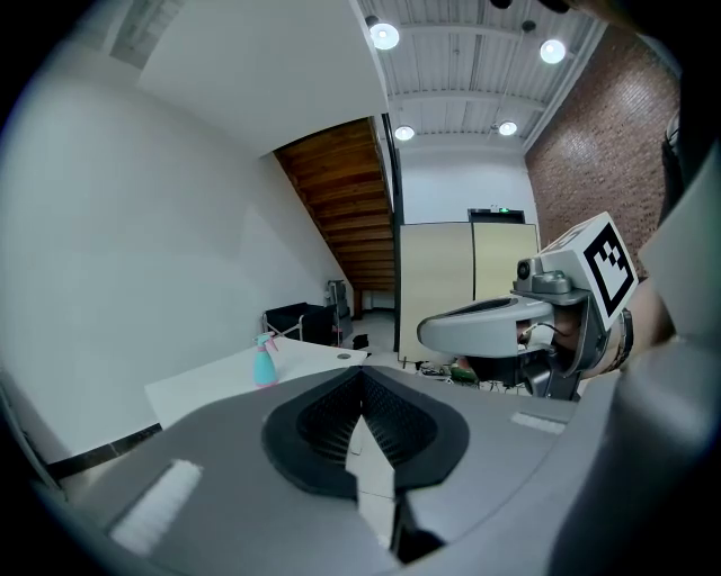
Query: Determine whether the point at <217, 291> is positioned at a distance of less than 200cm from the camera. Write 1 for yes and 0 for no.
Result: 1
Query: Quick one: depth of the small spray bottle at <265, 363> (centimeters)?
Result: I'd say 51.0cm.
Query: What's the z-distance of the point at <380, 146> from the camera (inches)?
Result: 59.3in.
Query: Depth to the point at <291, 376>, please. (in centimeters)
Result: I'd say 58.6cm.
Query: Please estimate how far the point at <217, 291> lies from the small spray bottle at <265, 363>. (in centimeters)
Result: They're about 108.3cm apart.
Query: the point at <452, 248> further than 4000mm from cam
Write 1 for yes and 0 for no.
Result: 0
